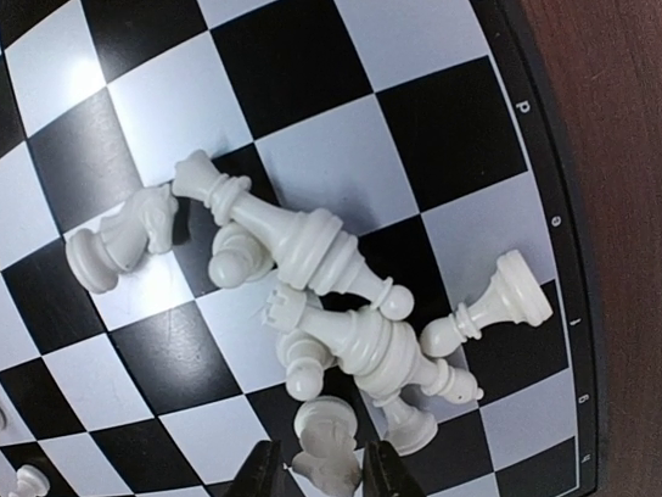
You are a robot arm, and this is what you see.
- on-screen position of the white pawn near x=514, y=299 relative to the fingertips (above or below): Above
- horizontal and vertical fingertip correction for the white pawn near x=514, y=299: Right 1.8 inches, up 1.5 inches
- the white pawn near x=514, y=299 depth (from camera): 3.5 inches
